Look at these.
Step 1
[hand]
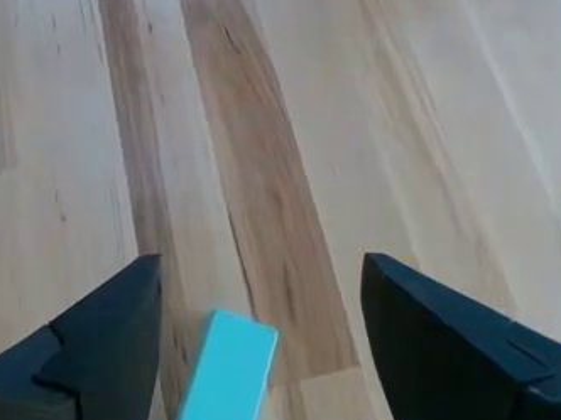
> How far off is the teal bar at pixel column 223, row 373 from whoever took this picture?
8.5in or so.
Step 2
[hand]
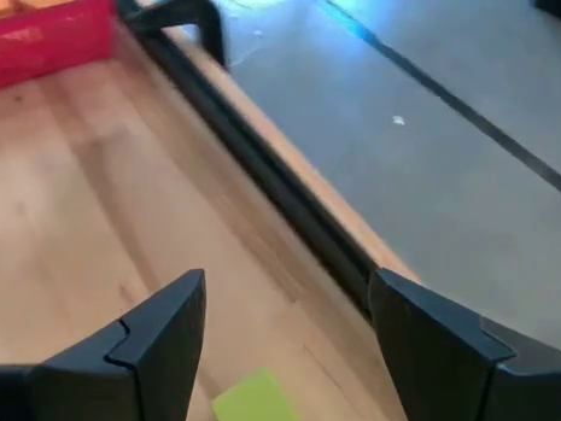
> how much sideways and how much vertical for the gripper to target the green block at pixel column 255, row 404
Correction is 0.4in left and 3.2in down.
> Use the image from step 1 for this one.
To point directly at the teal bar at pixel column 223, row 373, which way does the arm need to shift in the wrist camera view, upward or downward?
Go down to aim at the teal bar at pixel column 223, row 373.
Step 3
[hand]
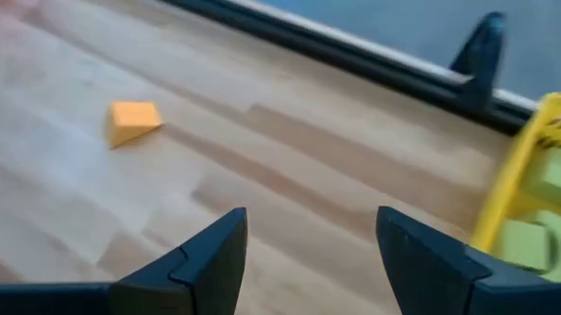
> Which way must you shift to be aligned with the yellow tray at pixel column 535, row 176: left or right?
For the yellow tray at pixel column 535, row 176, it's right.
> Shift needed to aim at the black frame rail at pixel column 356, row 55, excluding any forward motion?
Roughly 2.3in right and 2.1in up.
